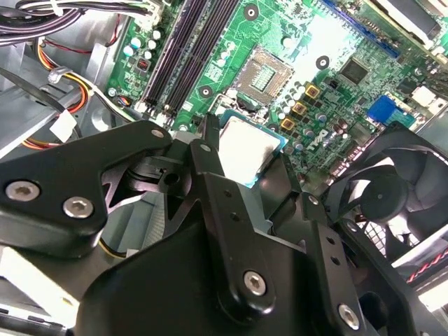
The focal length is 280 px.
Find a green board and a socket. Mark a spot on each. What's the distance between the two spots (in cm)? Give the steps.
Green board: at (294, 42), depth ~ 23.1 cm
Socket: at (262, 72), depth ~ 24.2 cm
Gap across the image ~ 3.3 cm
Depth gap = 24.2 - 23.1 = 1.1 cm
Total distance = sqrt(gap across the image**2 + depth gap**2) = sqrt(3.3**2 + 1.1**2) = 3.5 cm
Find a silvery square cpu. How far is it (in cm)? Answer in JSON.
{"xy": [248, 148], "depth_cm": 15.2}
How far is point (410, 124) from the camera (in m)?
0.237
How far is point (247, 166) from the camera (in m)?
0.159
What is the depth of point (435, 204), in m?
0.169
